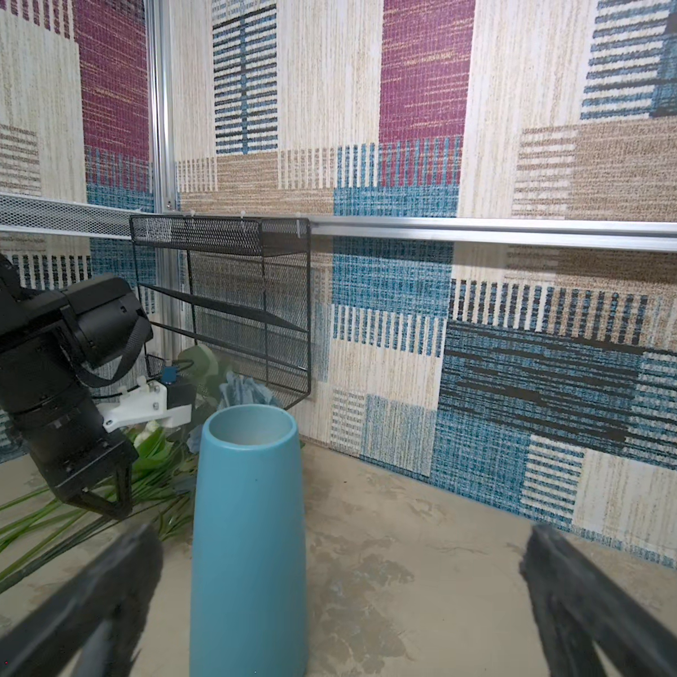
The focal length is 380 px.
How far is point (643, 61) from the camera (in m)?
0.436
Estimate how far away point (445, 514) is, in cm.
54.5
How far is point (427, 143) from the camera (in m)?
0.569
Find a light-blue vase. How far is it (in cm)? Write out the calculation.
Pixel: (247, 593)
Edges: (193, 540), (304, 540)
Size in the image = 304 − 193 = 111 px
True size ≈ 8.1 cm
Depth = focal length × true size / size in the image = 380 × 8.1 / 111 = 27.7 cm
